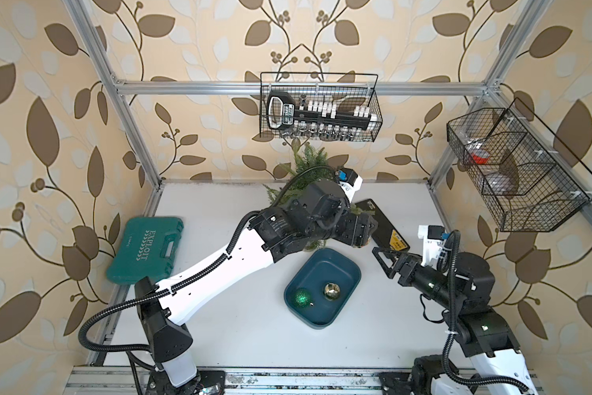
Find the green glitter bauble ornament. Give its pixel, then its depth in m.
(302, 298), 0.861 m
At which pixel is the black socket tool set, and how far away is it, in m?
(285, 111), 0.859 m
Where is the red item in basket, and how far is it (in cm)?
(476, 160), 83.4 cm
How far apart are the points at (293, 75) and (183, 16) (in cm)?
35.1
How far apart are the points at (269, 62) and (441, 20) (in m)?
0.489
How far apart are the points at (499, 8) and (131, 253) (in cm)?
129.3
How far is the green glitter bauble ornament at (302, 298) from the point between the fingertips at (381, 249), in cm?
28.7
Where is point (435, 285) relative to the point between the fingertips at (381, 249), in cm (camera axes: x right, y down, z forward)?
6.6, 5.7, -11.9
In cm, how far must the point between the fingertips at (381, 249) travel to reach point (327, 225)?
23.8
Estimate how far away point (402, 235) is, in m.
1.049
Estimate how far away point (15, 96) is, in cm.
60.5
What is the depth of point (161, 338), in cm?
40.8
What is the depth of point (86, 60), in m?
0.852
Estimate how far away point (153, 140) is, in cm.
112.3
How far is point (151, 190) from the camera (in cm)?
127.3
